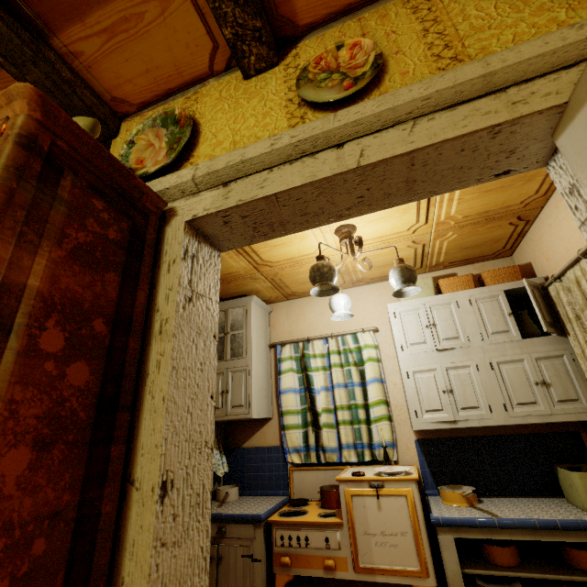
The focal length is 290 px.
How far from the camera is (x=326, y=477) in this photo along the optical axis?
2.87 m

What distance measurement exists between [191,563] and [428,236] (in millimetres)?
2680

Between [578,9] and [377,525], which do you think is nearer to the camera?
[578,9]

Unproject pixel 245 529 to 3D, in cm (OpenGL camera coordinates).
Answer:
(-39, -192, -239)

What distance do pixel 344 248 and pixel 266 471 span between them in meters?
2.45

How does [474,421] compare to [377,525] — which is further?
[474,421]

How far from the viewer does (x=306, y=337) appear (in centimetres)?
352

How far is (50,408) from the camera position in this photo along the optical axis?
0.59 meters

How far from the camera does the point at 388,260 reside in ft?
9.80

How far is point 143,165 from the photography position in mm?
1231

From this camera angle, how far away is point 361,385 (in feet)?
10.1

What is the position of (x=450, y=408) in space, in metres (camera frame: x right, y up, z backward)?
(1.26, -0.92, -2.35)

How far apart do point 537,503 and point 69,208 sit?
3259mm

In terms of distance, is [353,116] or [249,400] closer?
[353,116]

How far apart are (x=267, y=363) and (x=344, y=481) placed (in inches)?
58.6

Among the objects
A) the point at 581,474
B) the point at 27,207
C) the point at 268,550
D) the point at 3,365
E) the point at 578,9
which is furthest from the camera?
the point at 268,550

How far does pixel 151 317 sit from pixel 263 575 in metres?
2.51

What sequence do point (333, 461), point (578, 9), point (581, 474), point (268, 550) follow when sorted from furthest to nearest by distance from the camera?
point (333, 461) → point (268, 550) → point (581, 474) → point (578, 9)

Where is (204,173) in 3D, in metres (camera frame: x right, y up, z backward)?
(-0.30, 0.40, -0.98)

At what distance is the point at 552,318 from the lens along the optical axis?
2.34 m

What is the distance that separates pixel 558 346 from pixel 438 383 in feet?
3.05

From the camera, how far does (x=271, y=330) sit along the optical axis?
12.2 feet

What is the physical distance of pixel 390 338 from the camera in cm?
319
